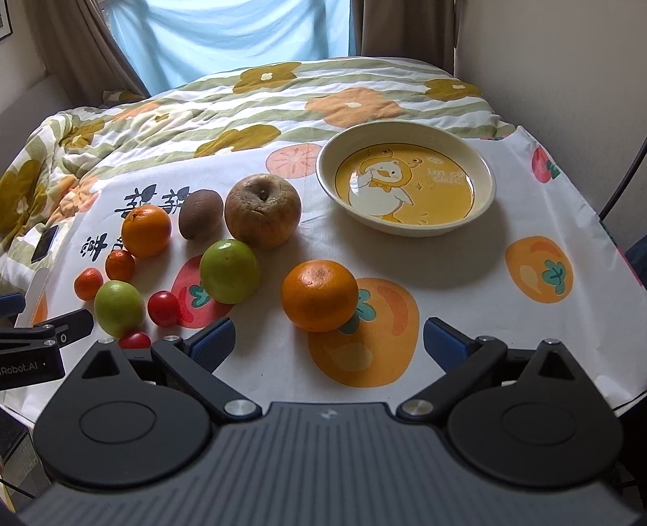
A gripper closing on the orange @ (320, 289) needs an opening of about 0.06m.
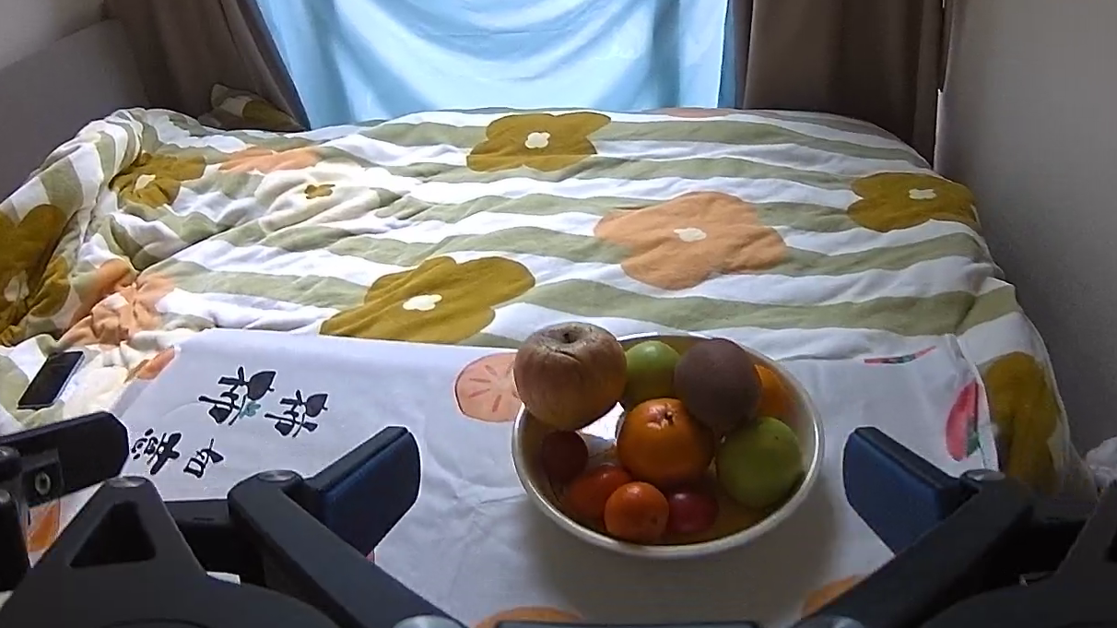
A gripper closing on the green apple @ (757, 464) needs an opening of about 0.05m.
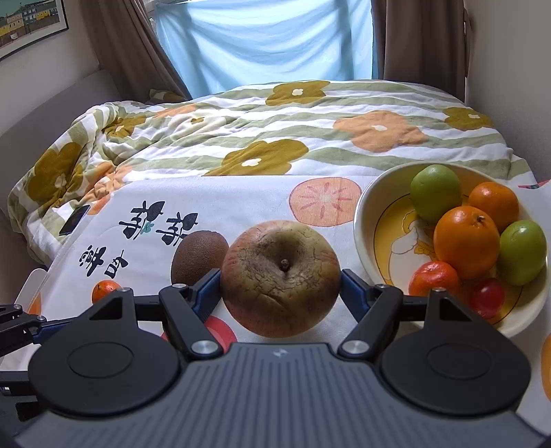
A gripper closing on the large brownish apple @ (280, 279) needs an opening of about 0.06m.
